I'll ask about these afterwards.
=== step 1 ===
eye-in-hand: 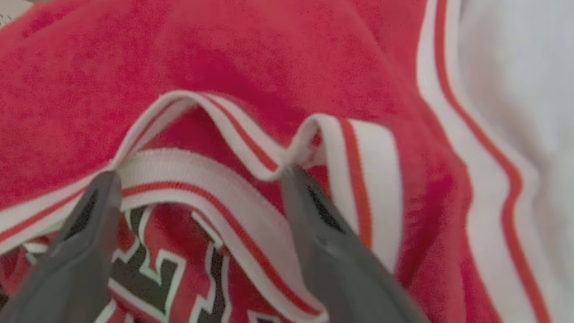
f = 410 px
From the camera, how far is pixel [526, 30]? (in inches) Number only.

5.7

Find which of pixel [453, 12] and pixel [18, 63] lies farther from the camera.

pixel [453, 12]

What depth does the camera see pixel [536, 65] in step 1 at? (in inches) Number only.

5.5

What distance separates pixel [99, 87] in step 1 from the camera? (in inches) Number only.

4.7

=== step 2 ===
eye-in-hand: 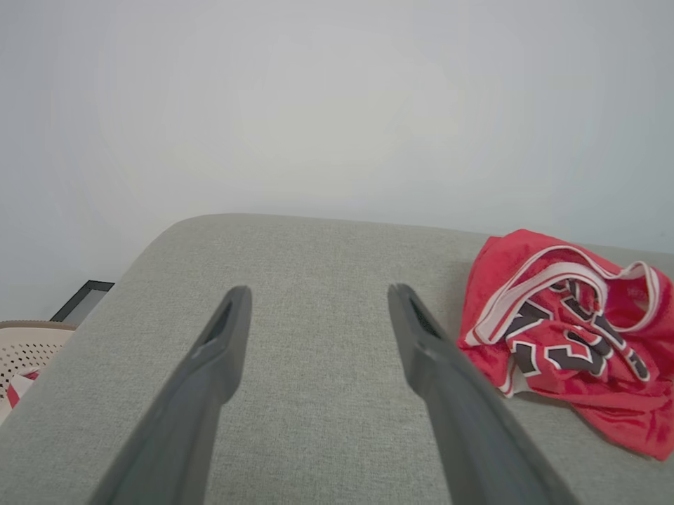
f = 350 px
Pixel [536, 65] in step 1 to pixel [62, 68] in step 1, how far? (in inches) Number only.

5.9

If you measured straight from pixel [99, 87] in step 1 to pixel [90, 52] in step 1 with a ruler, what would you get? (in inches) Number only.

0.6

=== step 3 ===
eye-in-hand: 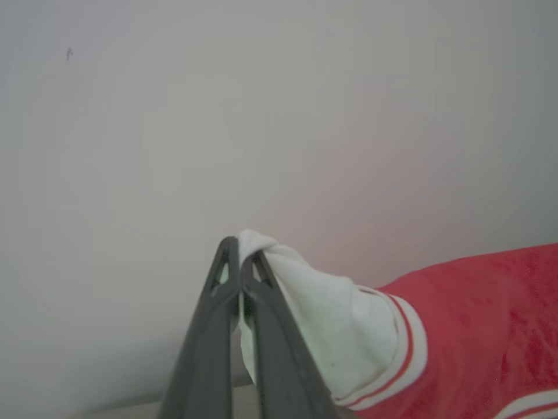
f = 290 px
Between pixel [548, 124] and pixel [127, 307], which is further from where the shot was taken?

pixel [127, 307]

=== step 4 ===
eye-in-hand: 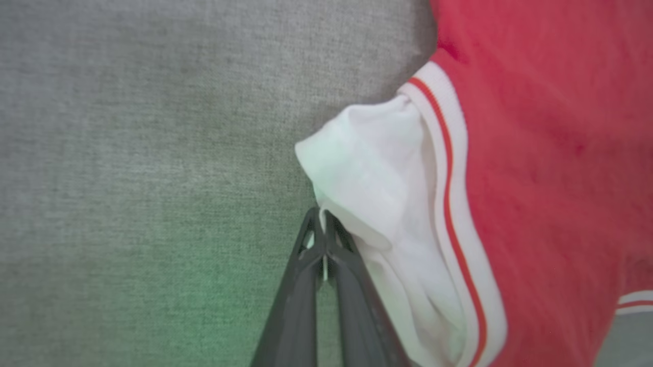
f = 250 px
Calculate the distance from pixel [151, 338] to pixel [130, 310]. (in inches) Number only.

0.5

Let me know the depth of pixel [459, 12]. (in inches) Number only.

4.3

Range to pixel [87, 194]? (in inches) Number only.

3.4

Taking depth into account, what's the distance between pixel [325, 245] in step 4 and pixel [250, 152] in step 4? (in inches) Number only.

1.8

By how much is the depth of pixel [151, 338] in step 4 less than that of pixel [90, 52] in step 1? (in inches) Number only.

1.2

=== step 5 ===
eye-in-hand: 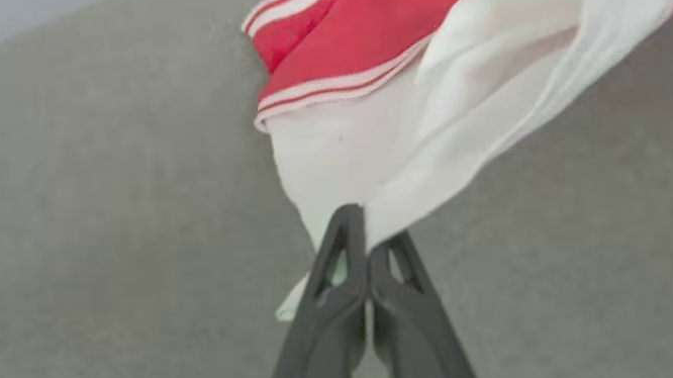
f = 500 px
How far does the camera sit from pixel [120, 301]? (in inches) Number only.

9.0

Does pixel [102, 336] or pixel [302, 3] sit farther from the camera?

pixel [302, 3]

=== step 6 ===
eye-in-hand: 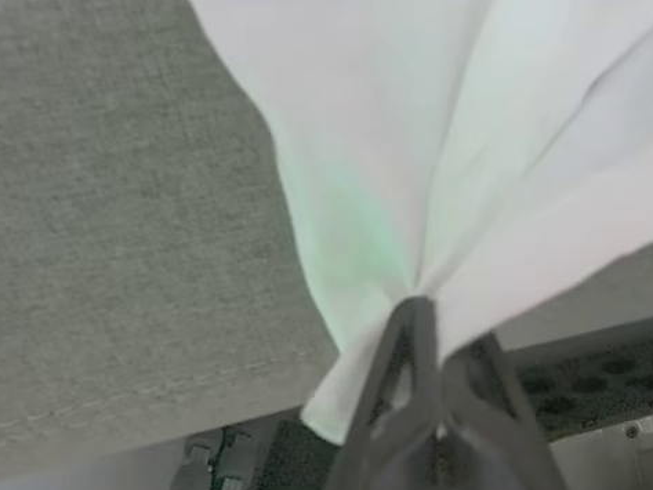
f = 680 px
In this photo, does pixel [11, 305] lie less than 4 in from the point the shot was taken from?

No

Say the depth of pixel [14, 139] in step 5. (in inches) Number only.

10.7

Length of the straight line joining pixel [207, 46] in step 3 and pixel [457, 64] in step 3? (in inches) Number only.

8.7

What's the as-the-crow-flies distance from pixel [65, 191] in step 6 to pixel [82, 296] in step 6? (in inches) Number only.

0.9

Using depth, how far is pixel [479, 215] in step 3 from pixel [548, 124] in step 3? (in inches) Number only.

4.5

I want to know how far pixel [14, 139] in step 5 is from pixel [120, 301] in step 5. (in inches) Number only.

4.5

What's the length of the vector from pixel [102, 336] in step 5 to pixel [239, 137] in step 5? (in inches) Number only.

4.1

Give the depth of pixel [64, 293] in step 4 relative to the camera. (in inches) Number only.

3.4

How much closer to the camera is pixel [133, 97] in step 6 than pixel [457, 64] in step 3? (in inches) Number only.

5.2

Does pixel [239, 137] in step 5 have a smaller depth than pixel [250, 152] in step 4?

No

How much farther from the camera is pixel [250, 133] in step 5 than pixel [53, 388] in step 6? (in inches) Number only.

3.4

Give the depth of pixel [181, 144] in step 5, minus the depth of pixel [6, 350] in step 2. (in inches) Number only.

-13.9

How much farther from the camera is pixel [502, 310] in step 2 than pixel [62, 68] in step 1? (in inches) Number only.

6.6

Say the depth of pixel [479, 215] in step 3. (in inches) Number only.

14.3

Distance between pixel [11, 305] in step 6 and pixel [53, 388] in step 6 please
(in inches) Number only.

0.8

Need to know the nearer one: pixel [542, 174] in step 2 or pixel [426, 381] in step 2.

pixel [426, 381] in step 2

